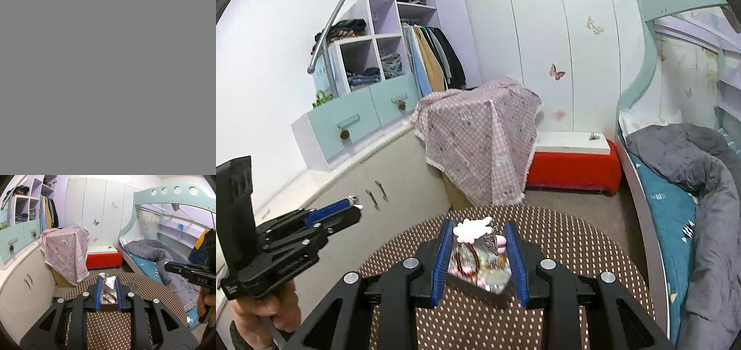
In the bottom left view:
Prompt: In this picture, how far from the camera is the brown dotted round table at x=148, y=289? (in mm)
Response: 365 mm

Prompt: Tell me the depth offset from the spot at x=63, y=196 to the spot at x=146, y=210. (in mm)
Response: 539 mm

Prompt: Which is nearer to the camera, would you say: the spot at x=114, y=231 or the spot at x=65, y=295?
Response: the spot at x=65, y=295

Prompt: How far away from the viewer does the grey duvet at x=162, y=255 sit? (in mm)
Response: 984 mm

